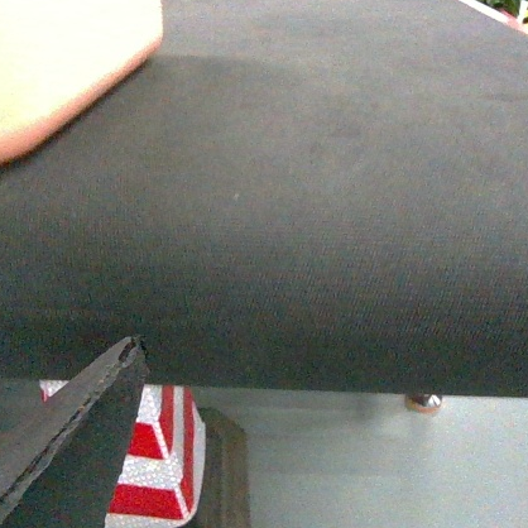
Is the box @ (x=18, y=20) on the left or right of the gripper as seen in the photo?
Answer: left
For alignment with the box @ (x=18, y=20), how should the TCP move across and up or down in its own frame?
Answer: left: 5.4 inches, then up: 1.6 inches
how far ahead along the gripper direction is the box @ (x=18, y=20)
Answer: 6.6 inches
